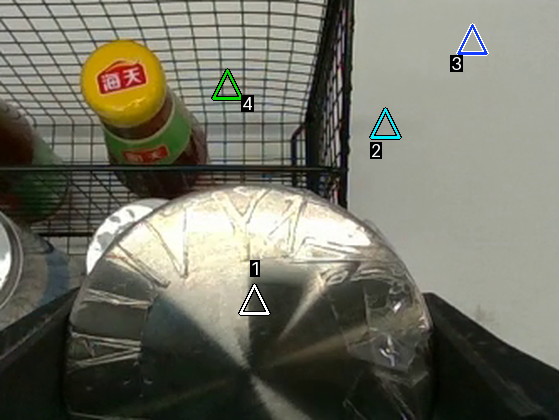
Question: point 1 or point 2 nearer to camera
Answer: point 1

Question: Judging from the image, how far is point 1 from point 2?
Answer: 40.2 cm

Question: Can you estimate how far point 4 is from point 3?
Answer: 19.5 cm

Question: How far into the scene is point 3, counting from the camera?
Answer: 51.6 cm

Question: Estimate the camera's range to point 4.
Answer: 49.9 cm

